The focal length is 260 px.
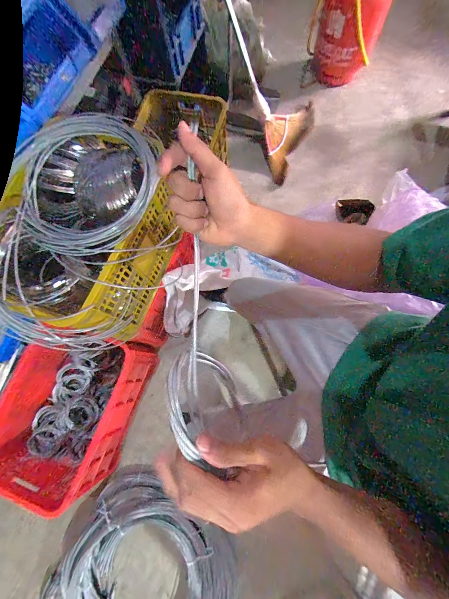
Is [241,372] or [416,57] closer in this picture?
[241,372]

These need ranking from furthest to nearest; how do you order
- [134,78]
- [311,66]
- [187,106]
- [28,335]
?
[311,66] → [187,106] → [134,78] → [28,335]

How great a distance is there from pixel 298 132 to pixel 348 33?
40.6cm

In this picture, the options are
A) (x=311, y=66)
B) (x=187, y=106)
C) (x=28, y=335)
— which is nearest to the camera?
(x=28, y=335)

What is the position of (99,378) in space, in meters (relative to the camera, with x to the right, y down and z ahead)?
(-0.521, 0.328, 1.073)

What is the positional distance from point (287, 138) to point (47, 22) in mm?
1069

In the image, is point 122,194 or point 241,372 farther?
point 241,372

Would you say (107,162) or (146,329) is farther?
(146,329)

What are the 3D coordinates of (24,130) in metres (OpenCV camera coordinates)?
(-0.632, -0.536, 0.816)

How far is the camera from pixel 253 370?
1.072m

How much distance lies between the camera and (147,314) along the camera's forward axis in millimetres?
914

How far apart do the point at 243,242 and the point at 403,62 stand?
5.932 feet

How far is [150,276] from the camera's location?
34.71 inches

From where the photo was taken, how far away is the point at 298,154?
4.554 feet

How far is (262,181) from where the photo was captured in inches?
55.96

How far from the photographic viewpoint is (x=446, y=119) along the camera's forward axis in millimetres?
1359

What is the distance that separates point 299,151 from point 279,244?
131.6 cm

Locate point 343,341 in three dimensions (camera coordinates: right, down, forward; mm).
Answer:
(215, 76, 463)

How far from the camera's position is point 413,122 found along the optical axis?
138.3 centimetres

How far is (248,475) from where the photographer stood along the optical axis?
228mm

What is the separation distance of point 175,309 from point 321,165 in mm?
1019

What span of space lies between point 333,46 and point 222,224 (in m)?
1.529

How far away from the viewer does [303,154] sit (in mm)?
1336
